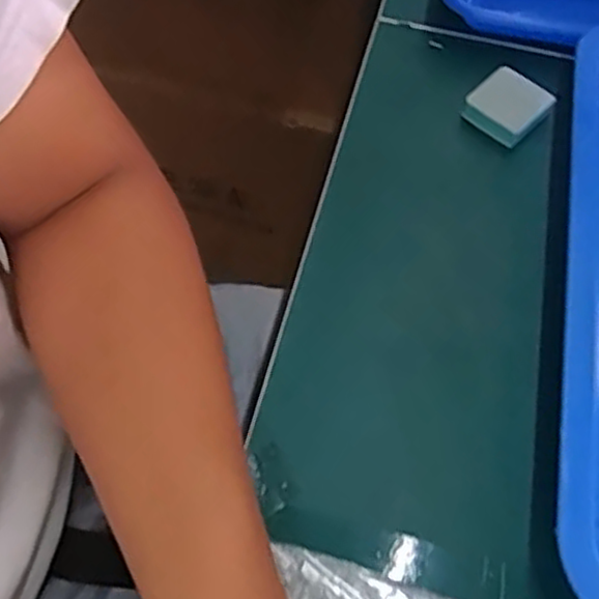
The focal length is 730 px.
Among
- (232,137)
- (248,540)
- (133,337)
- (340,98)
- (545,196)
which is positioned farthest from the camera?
(232,137)

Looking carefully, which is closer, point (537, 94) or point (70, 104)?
point (70, 104)

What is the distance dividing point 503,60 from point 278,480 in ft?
0.933

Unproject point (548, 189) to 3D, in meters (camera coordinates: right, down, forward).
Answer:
(0.134, -0.060, 0.386)

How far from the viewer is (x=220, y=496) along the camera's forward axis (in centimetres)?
26.4

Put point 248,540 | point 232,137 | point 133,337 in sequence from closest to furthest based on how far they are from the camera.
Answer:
point 248,540, point 133,337, point 232,137

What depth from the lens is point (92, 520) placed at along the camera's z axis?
40.8cm

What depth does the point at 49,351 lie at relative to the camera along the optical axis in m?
0.311

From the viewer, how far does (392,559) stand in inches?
12.23

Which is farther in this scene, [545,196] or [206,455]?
[545,196]

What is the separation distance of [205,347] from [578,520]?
0.525ft

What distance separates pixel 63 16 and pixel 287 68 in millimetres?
542

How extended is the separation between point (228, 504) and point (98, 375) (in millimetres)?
73

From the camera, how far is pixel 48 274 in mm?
308

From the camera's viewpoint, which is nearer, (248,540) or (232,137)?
(248,540)

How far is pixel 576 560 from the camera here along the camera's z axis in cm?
28.1

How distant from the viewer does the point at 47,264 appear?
308 millimetres

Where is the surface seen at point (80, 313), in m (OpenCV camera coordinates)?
(-0.088, 0.005, 0.302)

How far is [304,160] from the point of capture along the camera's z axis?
0.857m

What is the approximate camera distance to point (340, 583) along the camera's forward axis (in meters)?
0.304

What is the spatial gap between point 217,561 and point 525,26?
35.2 centimetres

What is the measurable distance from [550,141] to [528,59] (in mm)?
71

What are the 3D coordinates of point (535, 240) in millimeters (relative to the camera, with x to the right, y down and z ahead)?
(122, -31, 375)
